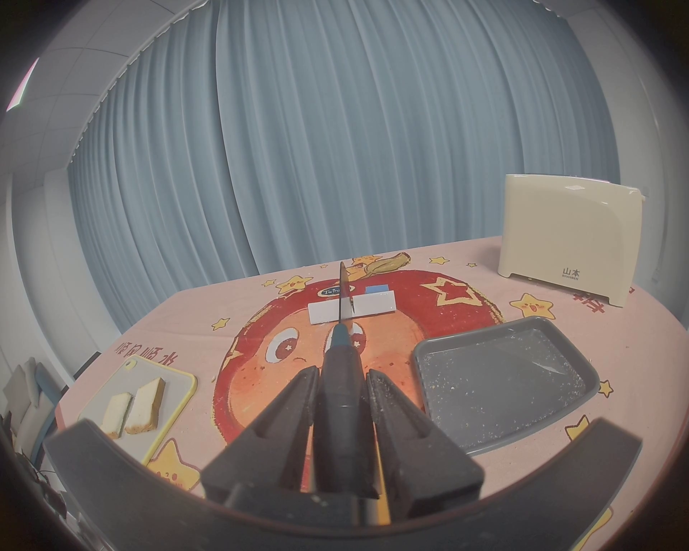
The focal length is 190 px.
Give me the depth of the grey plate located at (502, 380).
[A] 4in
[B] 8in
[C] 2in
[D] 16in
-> A
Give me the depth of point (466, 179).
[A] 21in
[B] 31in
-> B
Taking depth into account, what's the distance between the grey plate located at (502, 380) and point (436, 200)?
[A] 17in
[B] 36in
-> B
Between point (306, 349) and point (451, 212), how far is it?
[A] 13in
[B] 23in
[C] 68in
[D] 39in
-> D
